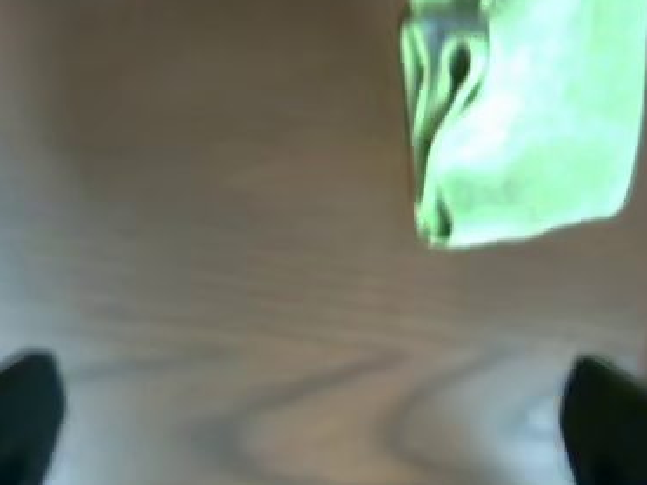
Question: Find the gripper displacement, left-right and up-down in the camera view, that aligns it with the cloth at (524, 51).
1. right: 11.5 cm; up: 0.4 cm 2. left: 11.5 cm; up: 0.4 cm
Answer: 1

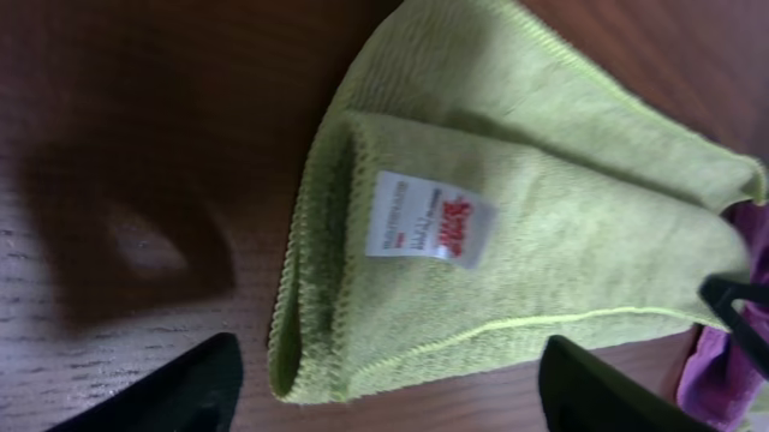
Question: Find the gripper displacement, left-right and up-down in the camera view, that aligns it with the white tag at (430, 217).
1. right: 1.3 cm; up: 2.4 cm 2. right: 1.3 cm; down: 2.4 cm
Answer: 1

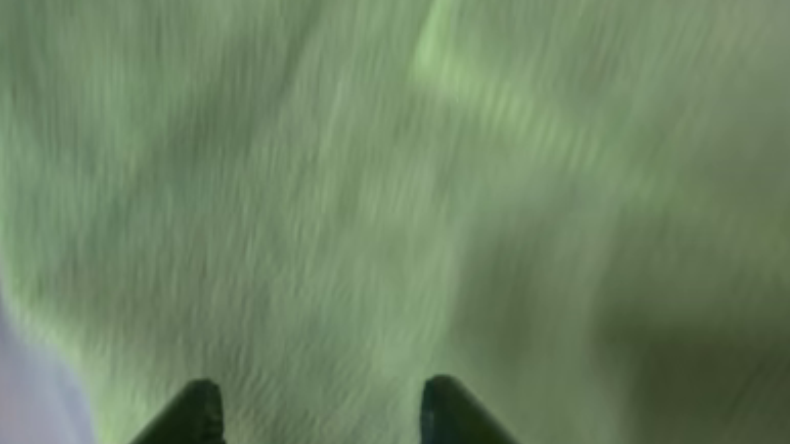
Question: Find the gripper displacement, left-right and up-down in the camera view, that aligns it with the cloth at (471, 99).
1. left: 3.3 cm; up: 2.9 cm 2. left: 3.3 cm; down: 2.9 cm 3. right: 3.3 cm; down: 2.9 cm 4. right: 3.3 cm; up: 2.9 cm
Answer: 4

